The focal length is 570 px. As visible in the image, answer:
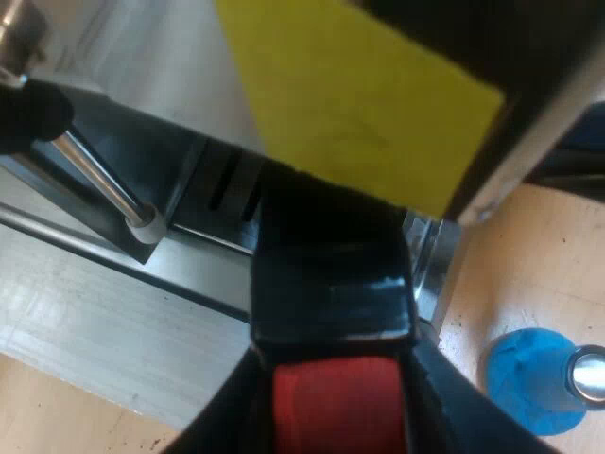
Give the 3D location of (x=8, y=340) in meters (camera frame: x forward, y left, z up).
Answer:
(0.245, 0.128, -0.042)

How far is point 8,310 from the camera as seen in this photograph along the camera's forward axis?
248 mm

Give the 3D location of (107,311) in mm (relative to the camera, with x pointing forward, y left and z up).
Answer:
(247, 87, -30)

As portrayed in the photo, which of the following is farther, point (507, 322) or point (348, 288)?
point (507, 322)

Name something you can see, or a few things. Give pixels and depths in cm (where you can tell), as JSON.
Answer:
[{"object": "blue tamper", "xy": [534, 378], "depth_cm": 25.4}, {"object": "slotted drip tray", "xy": [227, 184], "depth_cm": 25.8}, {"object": "yellow sticker", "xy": [369, 104], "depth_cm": 5.7}, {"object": "espresso machine", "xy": [161, 66]}, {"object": "steam wand", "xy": [95, 180], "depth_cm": 17.9}]

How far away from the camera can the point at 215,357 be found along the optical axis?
0.793 feet

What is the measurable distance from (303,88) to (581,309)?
0.28 m

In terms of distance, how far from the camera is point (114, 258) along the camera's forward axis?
0.829ft

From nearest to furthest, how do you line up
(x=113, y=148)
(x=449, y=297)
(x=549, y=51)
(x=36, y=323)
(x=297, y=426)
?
(x=549, y=51)
(x=297, y=426)
(x=113, y=148)
(x=36, y=323)
(x=449, y=297)

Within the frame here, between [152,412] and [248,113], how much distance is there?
0.20 metres

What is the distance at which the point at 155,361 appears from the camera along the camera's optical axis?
0.793 ft

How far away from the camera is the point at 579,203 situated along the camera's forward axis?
0.31 meters

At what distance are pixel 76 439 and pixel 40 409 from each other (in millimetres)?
24

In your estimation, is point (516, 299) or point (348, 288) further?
point (516, 299)

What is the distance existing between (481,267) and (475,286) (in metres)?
0.01

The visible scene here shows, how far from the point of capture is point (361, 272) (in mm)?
91

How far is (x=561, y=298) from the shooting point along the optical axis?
0.974 ft

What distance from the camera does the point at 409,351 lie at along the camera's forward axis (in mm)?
93
